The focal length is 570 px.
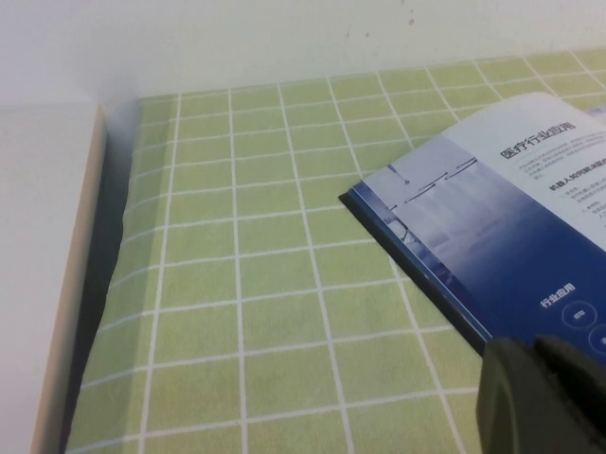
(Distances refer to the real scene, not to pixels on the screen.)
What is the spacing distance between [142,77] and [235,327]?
0.34 meters

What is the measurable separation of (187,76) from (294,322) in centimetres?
34.2

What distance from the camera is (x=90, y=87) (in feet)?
1.85

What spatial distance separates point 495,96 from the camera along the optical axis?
1.749ft

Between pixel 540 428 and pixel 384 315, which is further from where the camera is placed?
pixel 384 315

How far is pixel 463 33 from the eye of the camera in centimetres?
58.8

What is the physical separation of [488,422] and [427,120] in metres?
0.43

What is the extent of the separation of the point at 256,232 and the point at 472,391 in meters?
0.18

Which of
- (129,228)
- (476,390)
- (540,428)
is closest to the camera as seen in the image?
(540,428)

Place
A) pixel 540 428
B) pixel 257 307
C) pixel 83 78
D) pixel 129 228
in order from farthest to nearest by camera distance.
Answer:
pixel 83 78, pixel 129 228, pixel 257 307, pixel 540 428

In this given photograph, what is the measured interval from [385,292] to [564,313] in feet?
0.32

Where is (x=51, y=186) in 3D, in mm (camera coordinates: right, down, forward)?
(-195, -38, 452)

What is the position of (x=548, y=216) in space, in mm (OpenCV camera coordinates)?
(160, -12, 369)

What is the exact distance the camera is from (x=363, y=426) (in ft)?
0.89

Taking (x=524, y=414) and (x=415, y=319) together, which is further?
(x=415, y=319)

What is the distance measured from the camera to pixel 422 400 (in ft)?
0.92

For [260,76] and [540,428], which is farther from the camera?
[260,76]

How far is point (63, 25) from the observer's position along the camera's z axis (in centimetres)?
52.2

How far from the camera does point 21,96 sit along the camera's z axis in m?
0.56

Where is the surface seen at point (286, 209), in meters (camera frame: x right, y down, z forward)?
(-0.010, -0.018, 0.412)

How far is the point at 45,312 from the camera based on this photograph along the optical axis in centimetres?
34.6

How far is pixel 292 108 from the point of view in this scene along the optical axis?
53.8 centimetres

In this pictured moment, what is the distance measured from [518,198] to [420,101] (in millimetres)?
177
